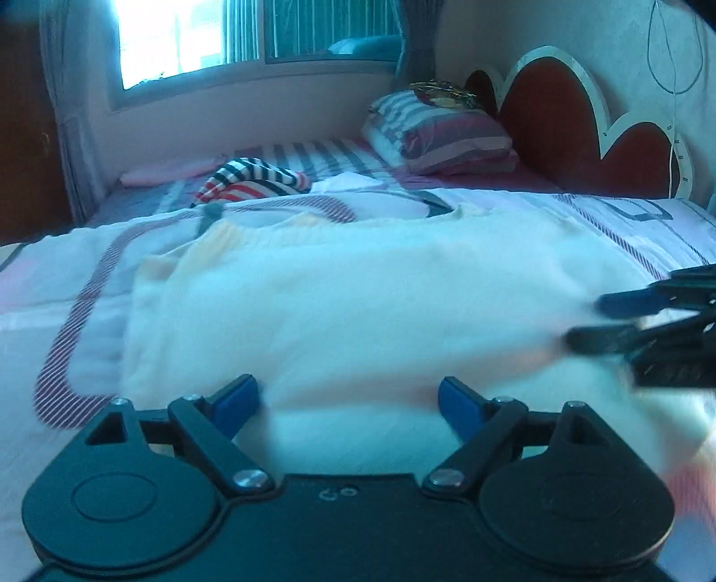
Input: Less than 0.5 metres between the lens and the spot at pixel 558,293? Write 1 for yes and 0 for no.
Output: 1
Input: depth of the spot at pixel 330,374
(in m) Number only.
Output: 0.162
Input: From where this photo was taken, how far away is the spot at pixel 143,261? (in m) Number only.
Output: 0.239
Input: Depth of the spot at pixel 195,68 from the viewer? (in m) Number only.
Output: 1.379
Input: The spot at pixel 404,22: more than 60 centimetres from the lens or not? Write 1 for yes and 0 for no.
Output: 1
